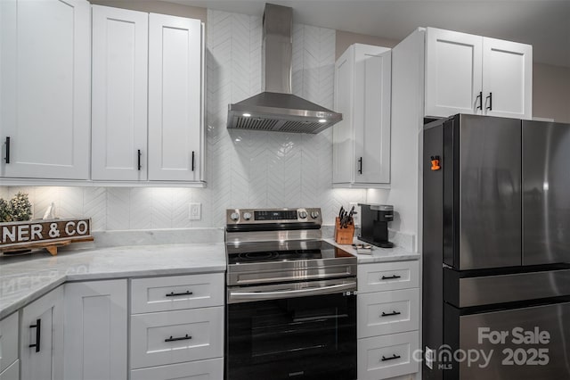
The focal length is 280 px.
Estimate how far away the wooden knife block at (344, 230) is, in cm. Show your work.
Opposite edges: (338, 217), (338, 244)
True size ≈ 21.8 cm
Apparent size = 244 - 217 = 27 px
Depth = focal length * true size / apparent size = 280 * 21.8 / 27 = 226.1 cm
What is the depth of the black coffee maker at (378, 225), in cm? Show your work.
Opposite edges: (377, 204), (377, 246)
True size ≈ 33.4 cm
Apparent size = 246 - 204 = 42 px
Depth = focal length * true size / apparent size = 280 * 33.4 / 42 = 222.7 cm
